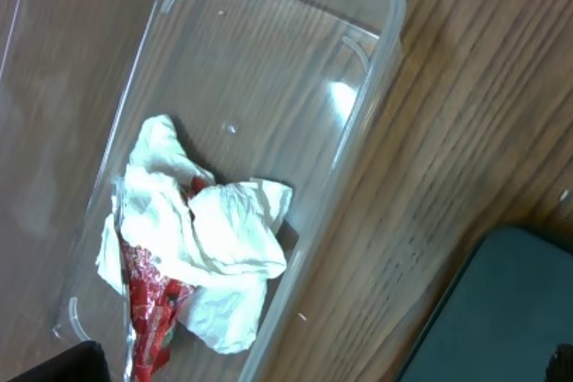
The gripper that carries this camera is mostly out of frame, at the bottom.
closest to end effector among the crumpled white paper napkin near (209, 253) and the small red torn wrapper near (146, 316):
The crumpled white paper napkin.
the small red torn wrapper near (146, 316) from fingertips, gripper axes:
111 mm to the left, 111 mm down, 153 mm forward.
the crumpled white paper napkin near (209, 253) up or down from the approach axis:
Down.
